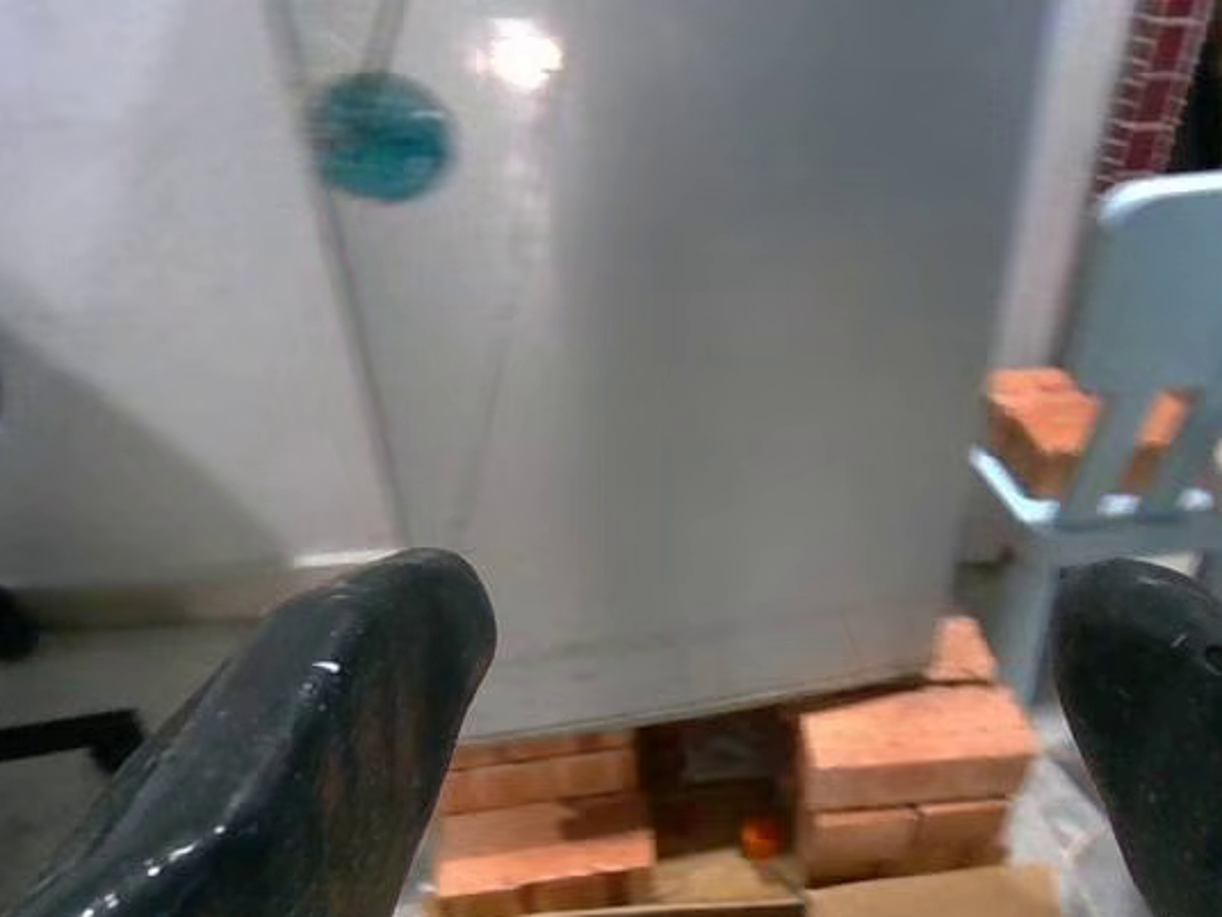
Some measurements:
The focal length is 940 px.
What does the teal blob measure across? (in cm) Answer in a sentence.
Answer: A gripper closing on the teal blob needs an opening of about 7.6 cm.
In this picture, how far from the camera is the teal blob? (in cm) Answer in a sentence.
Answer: The depth of the teal blob is 52.6 cm.
